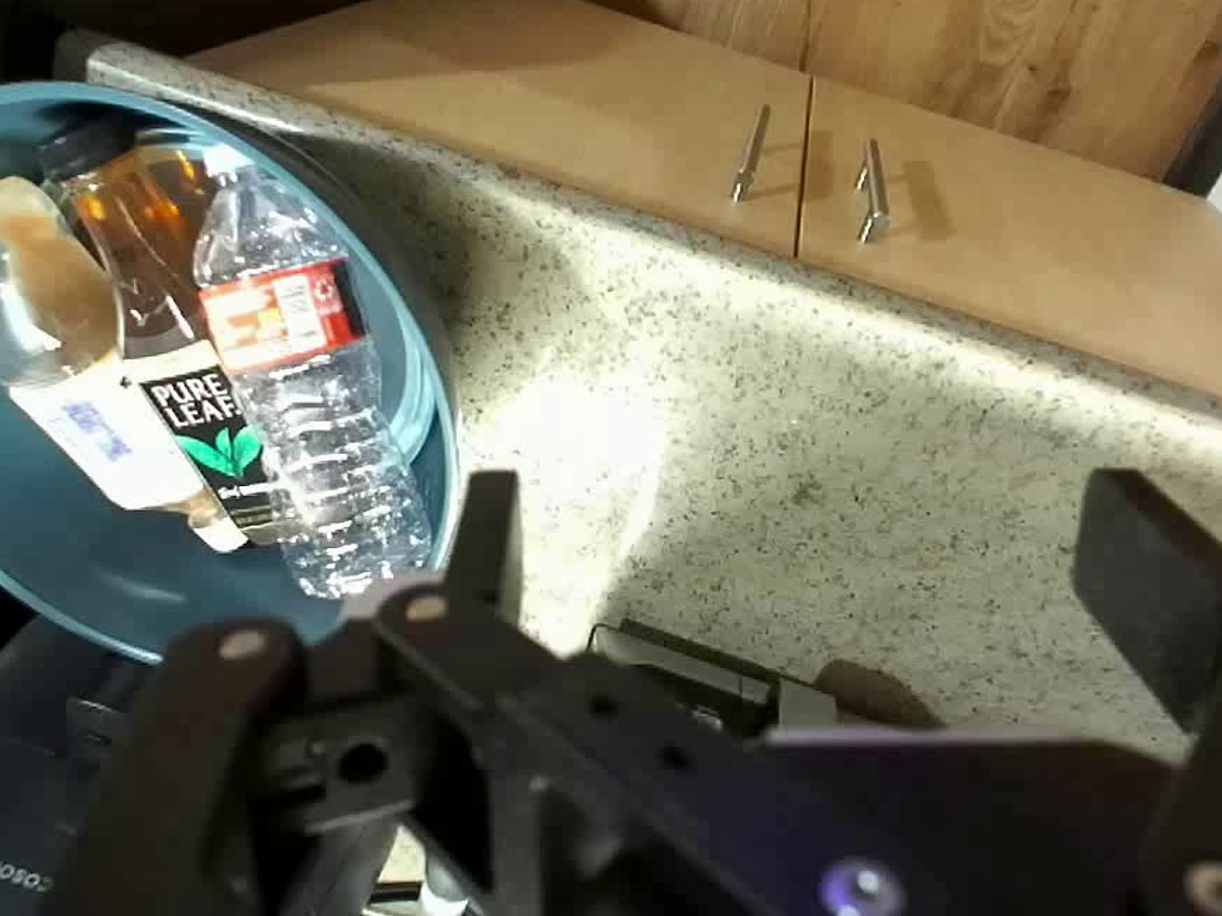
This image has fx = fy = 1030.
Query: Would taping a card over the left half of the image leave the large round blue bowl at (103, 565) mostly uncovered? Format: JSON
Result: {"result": "no"}
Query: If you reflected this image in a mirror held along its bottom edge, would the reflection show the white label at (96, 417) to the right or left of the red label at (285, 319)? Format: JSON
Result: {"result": "left"}
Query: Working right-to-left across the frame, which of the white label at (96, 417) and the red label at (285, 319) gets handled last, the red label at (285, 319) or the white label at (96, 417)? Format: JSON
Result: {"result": "the white label"}
